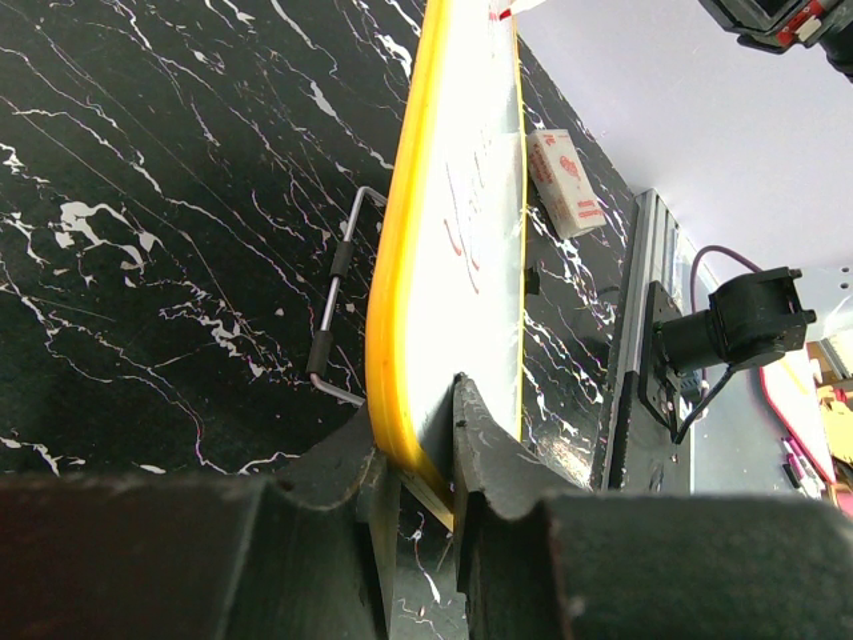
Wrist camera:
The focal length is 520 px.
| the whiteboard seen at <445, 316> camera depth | 13 centimeters |
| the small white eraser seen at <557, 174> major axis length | 12 centimeters |
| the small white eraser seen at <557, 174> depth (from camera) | 53 centimeters |
